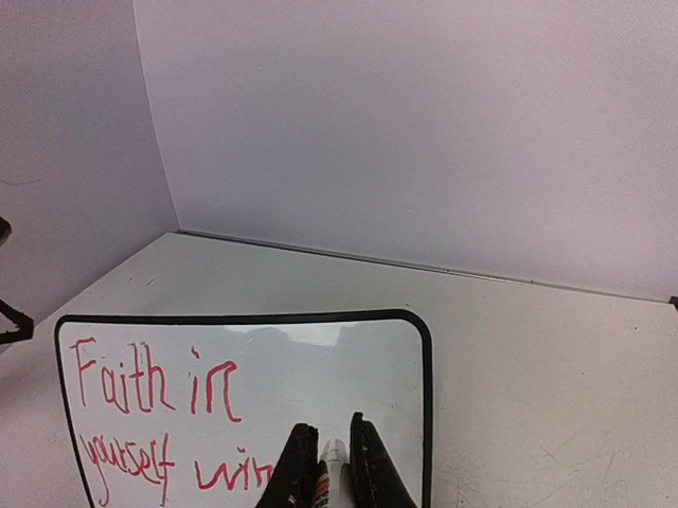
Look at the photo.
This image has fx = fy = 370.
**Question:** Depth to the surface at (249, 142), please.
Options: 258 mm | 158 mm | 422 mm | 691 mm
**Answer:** 691 mm

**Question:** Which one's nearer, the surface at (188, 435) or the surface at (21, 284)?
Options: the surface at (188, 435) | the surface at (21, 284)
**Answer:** the surface at (188, 435)

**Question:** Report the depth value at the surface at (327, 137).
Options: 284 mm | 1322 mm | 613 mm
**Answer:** 613 mm

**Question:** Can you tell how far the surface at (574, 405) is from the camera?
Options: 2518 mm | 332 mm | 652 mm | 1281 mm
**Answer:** 332 mm

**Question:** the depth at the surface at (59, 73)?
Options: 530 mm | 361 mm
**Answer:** 530 mm

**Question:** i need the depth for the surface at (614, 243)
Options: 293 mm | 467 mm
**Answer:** 467 mm

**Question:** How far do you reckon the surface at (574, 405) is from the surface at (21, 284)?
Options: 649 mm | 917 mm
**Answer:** 917 mm

